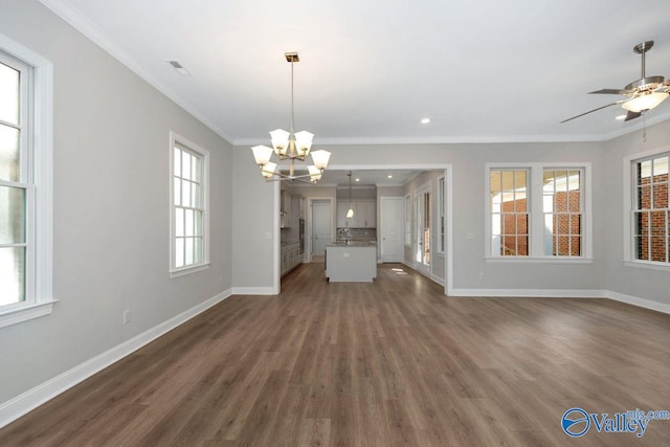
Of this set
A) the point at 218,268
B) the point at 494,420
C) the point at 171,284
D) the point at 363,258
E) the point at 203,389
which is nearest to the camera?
the point at 494,420

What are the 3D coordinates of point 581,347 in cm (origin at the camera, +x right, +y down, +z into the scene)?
(258, 129, 315)

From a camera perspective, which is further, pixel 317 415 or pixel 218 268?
pixel 218 268

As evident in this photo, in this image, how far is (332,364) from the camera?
272 centimetres

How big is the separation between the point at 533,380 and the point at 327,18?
3.36 meters

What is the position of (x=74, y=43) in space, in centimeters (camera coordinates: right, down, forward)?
(-206, -143, 238)

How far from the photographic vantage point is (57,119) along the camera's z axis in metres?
2.21

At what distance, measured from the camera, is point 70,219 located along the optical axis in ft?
7.64

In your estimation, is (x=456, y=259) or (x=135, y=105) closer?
(x=135, y=105)

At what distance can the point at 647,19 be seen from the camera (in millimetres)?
2402

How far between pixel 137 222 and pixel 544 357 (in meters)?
4.26

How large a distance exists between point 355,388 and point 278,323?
181 centimetres

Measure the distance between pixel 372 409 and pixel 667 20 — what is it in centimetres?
378

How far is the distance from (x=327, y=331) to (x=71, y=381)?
233cm

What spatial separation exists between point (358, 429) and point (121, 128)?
326 cm

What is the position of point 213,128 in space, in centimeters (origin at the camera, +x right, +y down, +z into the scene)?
(-195, -152, 481)

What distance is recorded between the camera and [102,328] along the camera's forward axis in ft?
8.63

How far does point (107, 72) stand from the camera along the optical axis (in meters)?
2.71

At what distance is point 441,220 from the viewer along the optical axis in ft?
22.6

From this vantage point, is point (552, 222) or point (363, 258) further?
point (363, 258)

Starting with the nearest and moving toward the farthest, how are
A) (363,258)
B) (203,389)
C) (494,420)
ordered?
1. (494,420)
2. (203,389)
3. (363,258)

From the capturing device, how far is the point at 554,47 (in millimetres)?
2789

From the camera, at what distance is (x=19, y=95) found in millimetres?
2049
